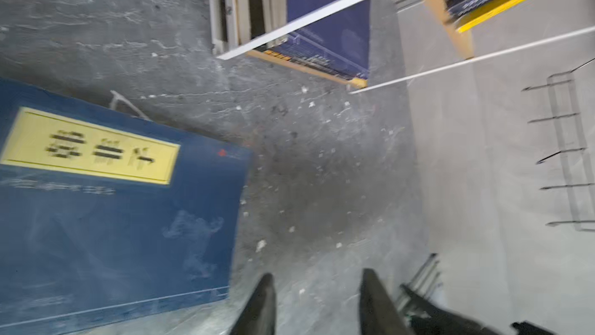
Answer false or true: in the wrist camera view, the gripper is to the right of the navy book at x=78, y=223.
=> true
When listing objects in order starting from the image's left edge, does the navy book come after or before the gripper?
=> before
